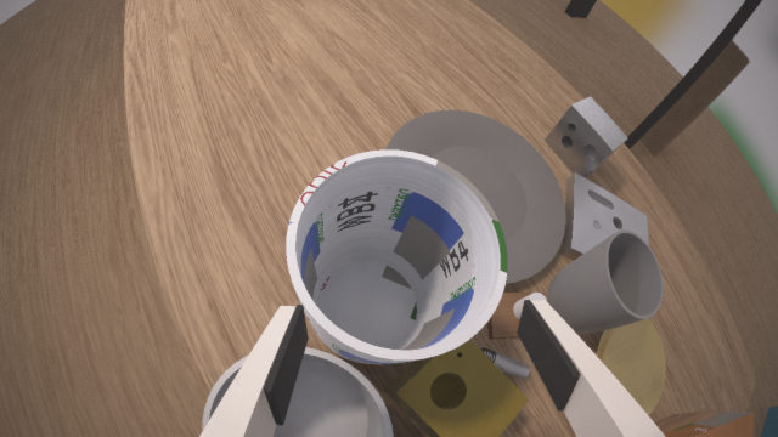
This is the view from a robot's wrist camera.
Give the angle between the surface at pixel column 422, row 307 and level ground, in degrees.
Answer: About 85°
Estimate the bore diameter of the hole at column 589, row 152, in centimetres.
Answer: About 2.1 cm
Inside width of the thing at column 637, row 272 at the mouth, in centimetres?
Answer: About 7.5 cm
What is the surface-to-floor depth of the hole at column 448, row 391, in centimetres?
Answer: About 2.0 cm
